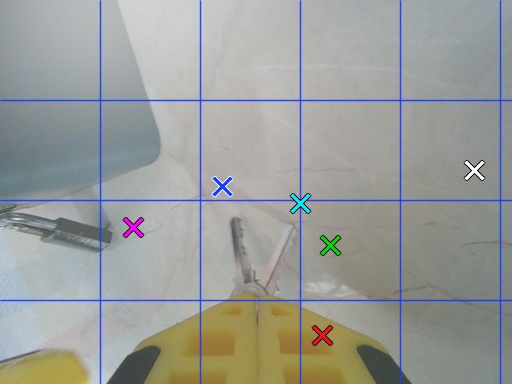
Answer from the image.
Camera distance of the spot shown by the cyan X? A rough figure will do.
Around 4 in.

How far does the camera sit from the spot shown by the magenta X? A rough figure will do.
Around 7 in.

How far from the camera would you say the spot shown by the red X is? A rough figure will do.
Around 3 in.

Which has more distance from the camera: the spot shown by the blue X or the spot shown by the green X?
The spot shown by the blue X.

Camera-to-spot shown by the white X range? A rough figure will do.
Around 3 in.

